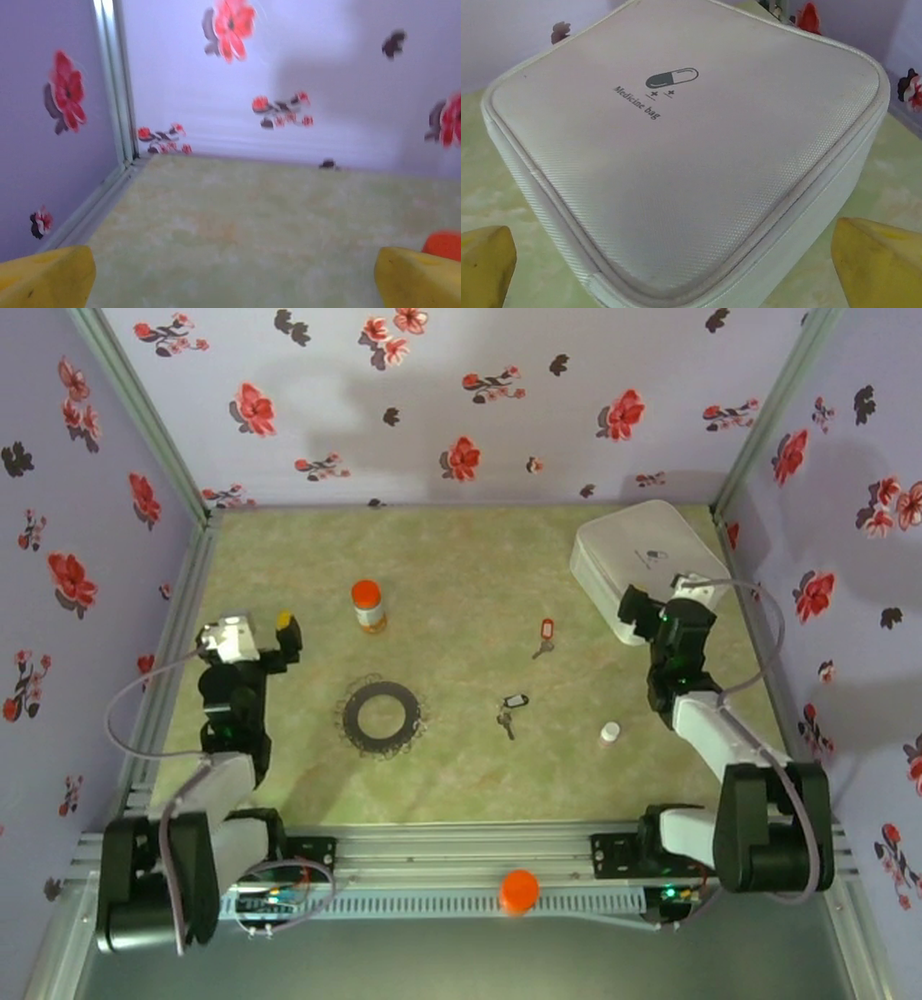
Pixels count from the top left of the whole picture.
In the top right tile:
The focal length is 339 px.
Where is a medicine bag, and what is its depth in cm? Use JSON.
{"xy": [681, 140], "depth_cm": 21.0}
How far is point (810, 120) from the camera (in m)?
0.20
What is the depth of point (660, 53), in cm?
27.8
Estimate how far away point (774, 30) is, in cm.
26.9
